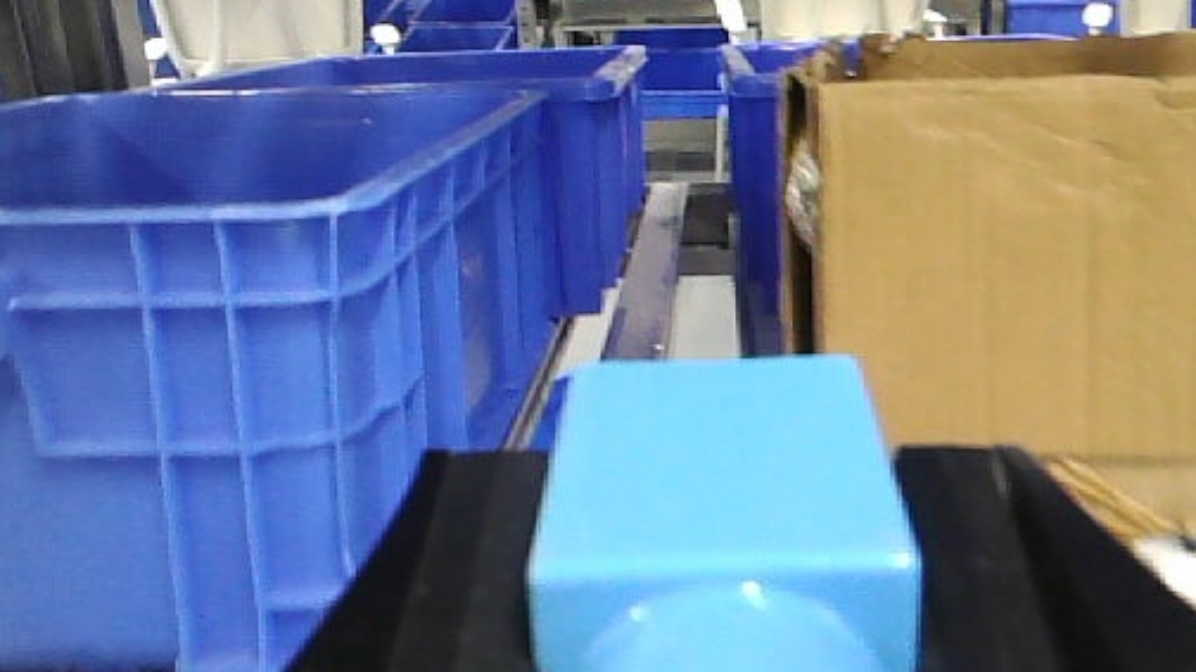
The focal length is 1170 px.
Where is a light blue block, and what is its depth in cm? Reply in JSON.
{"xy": [724, 575], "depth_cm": 8.5}
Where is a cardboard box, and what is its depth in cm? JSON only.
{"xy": [1173, 264], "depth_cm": 46.6}
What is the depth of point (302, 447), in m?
0.404
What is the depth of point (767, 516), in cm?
8.9
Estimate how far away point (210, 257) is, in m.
0.381
